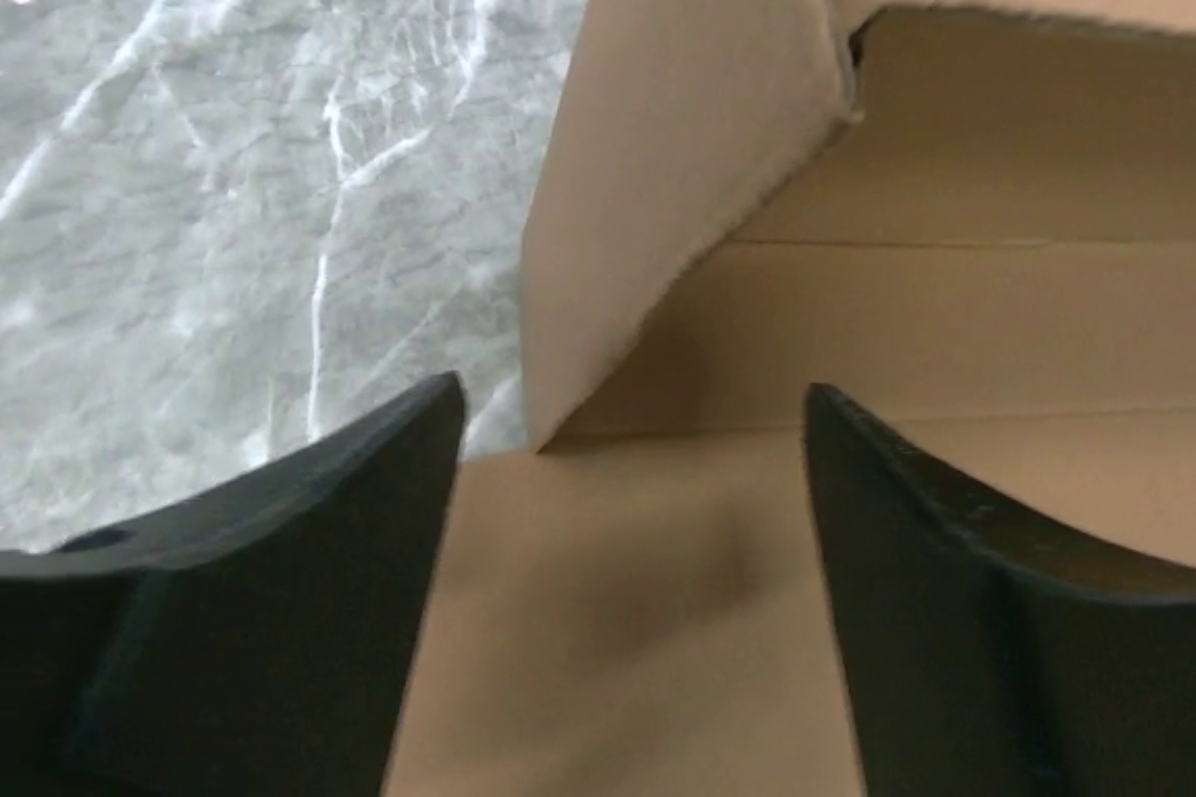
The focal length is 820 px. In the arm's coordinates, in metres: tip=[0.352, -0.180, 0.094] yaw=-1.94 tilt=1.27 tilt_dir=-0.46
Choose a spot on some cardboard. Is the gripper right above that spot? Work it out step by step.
Cardboard: at (820, 152)
Going straight down, the gripper lands at: (630, 399)
Offset right in the image ≈ -0.009 m, ignoring height (the point only appears right of the landing spot because of the viewpoint)
Offset up in the image ≈ -0.007 m, ignoring height (the point only appears above the landing spot because of the viewpoint)
Image right, in the arm's axes = (cos(yaw), sin(yaw)) = (cos(-1.94), sin(-1.94)) = (-0.361, -0.933)
Image up, in the arm's axes = (-sin(yaw), cos(yaw)) = (0.933, -0.361)
Move = offset right · image right + offset up · image up = -0.009 · (-0.361, -0.933) + (-0.007) · (0.933, -0.361) = (-0.003, 0.011) m
Target = tip + move = (0.352, -0.180) + (-0.003, 0.011) = (0.349, -0.169) m
Distance to move = √((-0.003)² + 0.011²) = 0.011 m
Lined up (within 0.02 m)? 0.011 < 0.02, so yes
